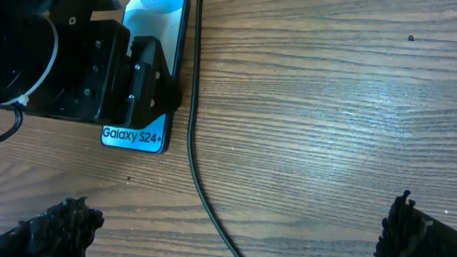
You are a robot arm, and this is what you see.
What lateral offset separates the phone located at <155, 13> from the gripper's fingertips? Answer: 3.4in left
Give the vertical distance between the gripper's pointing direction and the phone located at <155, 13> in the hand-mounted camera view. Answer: 1.2in up
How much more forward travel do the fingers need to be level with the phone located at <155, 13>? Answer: ~9.3in
